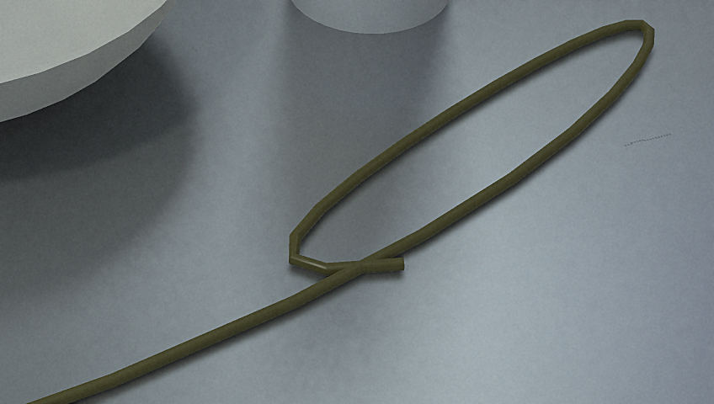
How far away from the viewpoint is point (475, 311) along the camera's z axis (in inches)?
17.39

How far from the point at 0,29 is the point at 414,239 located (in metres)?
0.17

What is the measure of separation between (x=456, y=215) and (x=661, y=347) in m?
0.07

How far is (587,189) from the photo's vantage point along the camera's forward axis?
0.48 m

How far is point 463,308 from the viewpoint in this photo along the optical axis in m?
0.44

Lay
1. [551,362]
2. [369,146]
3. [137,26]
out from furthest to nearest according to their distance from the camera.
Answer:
[369,146] → [137,26] → [551,362]

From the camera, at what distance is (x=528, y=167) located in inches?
19.08

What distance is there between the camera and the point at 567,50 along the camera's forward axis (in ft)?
1.75

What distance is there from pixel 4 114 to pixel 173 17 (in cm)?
10.3

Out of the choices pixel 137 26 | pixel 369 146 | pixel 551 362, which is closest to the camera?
pixel 551 362

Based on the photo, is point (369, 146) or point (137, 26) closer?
point (137, 26)

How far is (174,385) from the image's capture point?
41.8 centimetres

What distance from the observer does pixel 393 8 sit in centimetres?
53.5

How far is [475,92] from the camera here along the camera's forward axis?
512 millimetres

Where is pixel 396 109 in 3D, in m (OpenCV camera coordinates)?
(0.013, -0.030, 0.510)

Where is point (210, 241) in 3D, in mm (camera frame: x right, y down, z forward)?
(-44, 12, 460)

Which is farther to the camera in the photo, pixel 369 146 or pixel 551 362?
pixel 369 146

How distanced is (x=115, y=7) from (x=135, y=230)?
103 mm

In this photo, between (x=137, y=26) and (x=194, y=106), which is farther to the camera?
(x=194, y=106)

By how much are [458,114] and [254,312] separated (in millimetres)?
112

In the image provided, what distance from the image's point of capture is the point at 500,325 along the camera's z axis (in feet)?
1.44

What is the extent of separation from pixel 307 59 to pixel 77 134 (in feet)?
0.28

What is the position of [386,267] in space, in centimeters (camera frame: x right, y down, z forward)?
(0.9, 1.9, 45.0)
